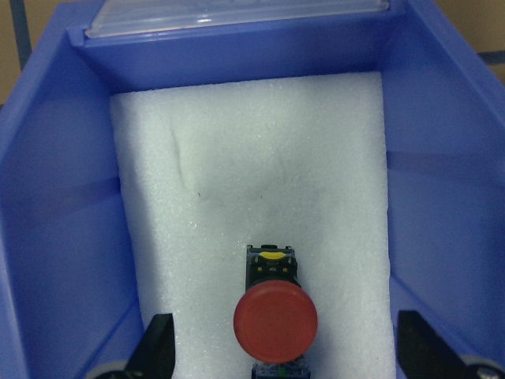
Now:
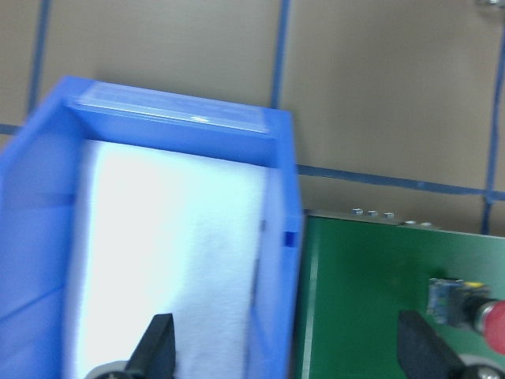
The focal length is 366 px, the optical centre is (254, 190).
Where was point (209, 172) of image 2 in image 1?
[296, 101]
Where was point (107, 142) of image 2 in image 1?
[145, 91]
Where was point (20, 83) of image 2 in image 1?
[2, 40]
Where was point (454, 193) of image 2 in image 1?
out of view
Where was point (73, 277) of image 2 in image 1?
[148, 285]
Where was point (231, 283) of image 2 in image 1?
[359, 250]
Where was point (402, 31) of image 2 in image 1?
out of view
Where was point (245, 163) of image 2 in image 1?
[345, 74]
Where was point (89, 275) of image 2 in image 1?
[168, 279]
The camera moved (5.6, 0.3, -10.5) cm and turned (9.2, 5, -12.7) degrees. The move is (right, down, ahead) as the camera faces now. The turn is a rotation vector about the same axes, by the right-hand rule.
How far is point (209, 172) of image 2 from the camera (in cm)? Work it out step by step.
Same point in image 1: (296, 101)
Lens distortion: small
With the camera's turn undone = (296, 101) rotated by (-9.2, -5, 12.7) degrees = (275, 169)
Parallax in x = 275 − 209 = 66 px
Pixels from centre = 275 − 254 = 21 px
Depth = (focal length × move right − pixels from centre × move ahead) / parallax = (366 × 5.6 − 21 × (-10.5)) / 66 = (2049.6 − (-220.5)) / 66 = 2270.1 / 66 = 34.4 cm
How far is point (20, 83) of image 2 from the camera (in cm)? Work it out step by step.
Same point in image 1: (2, 40)
Lens distortion: small
With the camera's turn undone = (2, 40) rotated by (-9.2, -5, 12.7) degrees = (4, 44)
Parallax in y = 44 − 83 = -39 px
Pixels from centre = 44 − 190 = -146 px
Depth = (focal length × move down − pixels from centre × move ahead) / parallax = (366 × 0.3 − (-146) × (-10.5)) / (-39) = (109.8 − 1533) / (-39) = -1423.2 / (-39) = 36.5 cm
